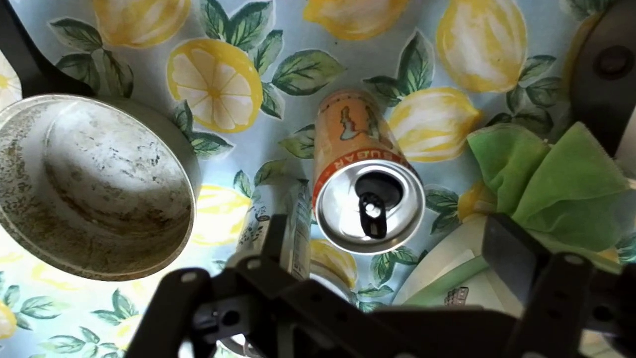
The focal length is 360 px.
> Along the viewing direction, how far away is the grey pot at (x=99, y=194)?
351 millimeters
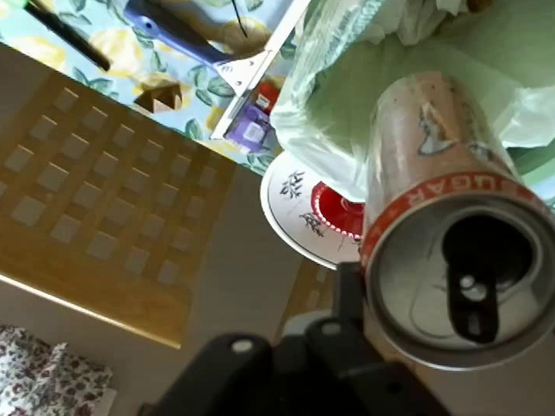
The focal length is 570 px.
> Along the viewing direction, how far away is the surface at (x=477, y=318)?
141 millimeters
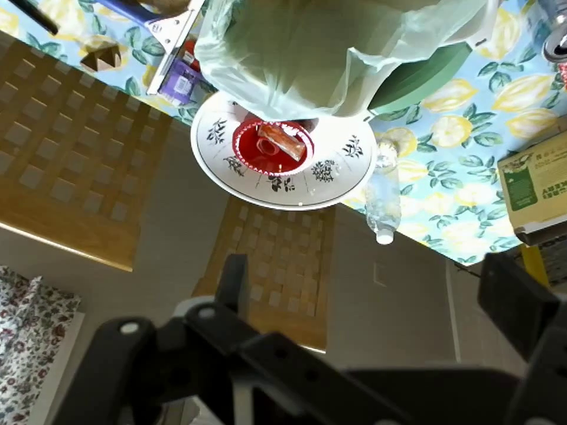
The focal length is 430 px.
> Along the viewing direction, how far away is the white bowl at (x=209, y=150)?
813 millimeters
